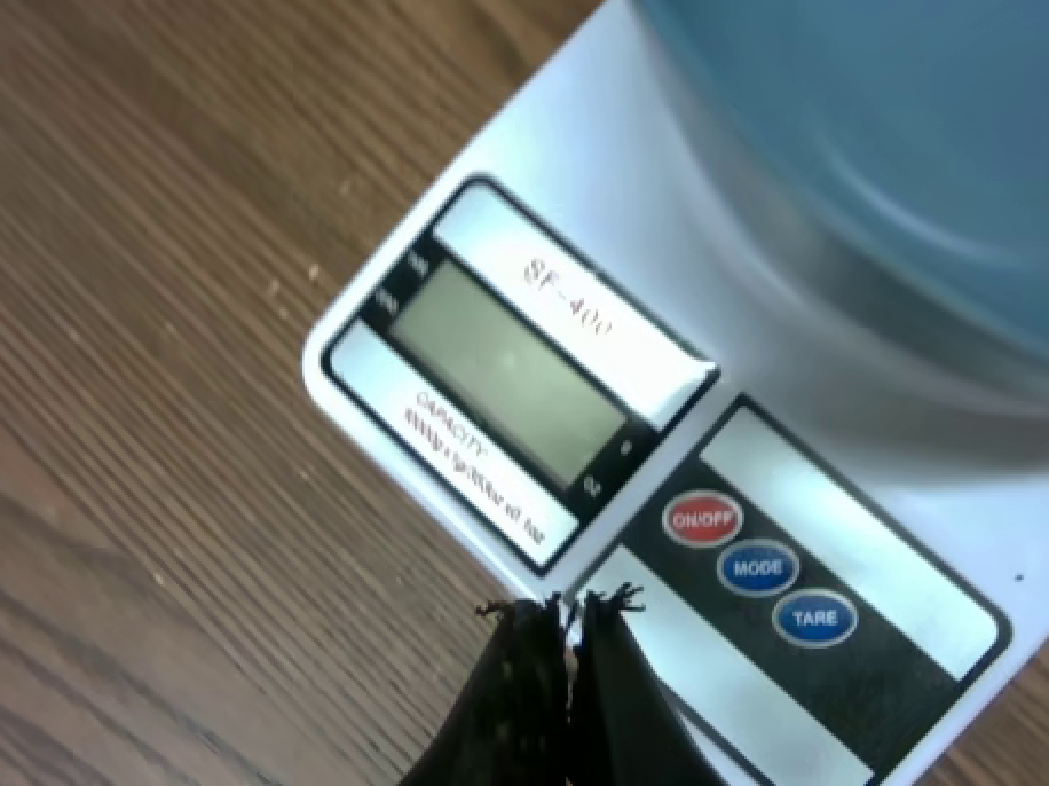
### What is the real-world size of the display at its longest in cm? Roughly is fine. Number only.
5

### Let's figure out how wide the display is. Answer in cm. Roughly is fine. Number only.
2

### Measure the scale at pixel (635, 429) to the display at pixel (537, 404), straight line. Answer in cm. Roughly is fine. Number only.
2

